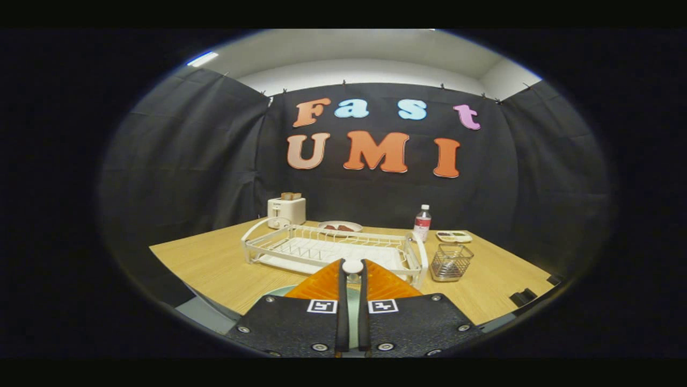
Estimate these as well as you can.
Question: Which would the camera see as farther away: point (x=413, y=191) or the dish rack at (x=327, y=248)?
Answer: Point (x=413, y=191)

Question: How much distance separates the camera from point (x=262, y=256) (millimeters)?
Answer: 427 mm

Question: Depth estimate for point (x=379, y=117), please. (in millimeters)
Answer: 890 mm

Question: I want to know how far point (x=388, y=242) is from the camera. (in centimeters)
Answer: 63.8 cm

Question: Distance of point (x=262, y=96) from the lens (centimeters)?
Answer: 99.5 cm

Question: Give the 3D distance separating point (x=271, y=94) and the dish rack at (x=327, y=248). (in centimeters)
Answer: 141.3 cm

